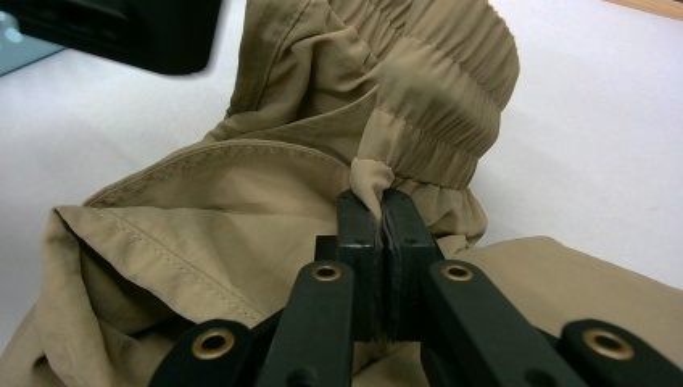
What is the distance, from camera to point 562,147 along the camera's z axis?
0.673ft

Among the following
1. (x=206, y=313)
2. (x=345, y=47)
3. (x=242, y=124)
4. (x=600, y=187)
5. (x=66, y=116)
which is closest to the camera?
(x=206, y=313)

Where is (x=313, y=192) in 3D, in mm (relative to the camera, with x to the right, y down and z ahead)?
(-11, 0, 144)

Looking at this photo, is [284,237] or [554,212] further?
[554,212]

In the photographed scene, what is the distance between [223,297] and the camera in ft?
0.311

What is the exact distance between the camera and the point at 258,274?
0.108 meters

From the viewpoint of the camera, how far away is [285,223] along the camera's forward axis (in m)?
0.134

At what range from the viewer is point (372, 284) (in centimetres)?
8.0

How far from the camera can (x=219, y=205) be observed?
5.65 inches

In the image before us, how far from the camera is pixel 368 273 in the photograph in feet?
0.258

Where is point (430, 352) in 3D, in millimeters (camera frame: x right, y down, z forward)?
(19, 33, 72)

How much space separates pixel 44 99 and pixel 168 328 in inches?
8.17

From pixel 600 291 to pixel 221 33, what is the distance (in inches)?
11.88

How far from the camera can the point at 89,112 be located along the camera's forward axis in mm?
230

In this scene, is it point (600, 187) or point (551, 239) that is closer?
point (551, 239)

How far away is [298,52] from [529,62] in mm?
208

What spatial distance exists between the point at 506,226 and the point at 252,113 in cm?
13.3

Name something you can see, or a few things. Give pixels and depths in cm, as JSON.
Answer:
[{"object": "gathered waistband", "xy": [438, 97], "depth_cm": 9.4}]
